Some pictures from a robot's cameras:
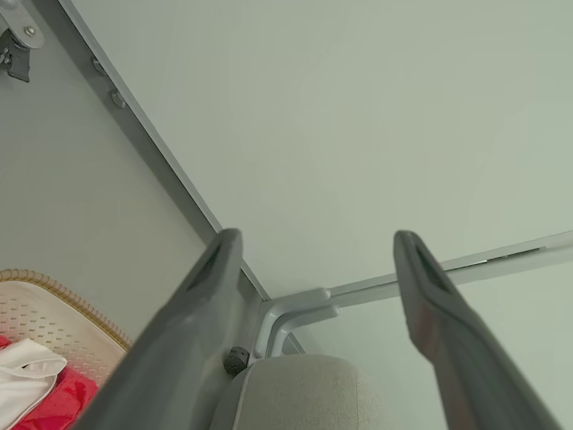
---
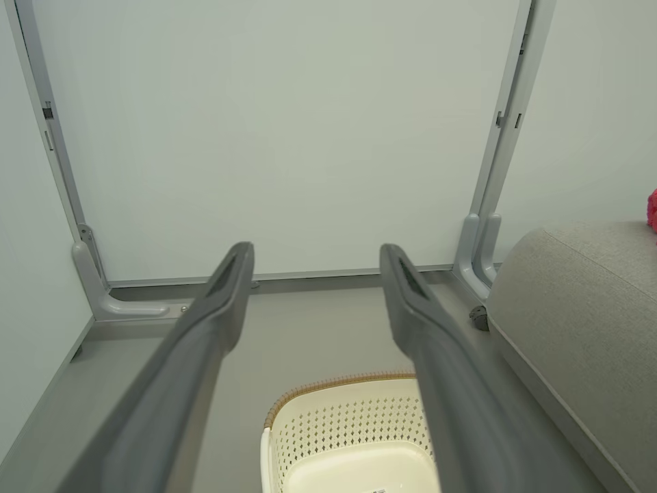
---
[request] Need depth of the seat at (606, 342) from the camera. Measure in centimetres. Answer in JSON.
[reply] {"estimate_cm": 48.1}
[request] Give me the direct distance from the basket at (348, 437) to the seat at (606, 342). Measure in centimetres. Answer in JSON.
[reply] {"estimate_cm": 40.6}
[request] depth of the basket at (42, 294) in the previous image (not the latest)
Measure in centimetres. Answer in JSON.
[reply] {"estimate_cm": 39.3}
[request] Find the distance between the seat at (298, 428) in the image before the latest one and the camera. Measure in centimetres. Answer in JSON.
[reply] {"estimate_cm": 59.6}
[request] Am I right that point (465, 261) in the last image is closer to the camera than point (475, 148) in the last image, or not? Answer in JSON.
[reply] {"estimate": false}
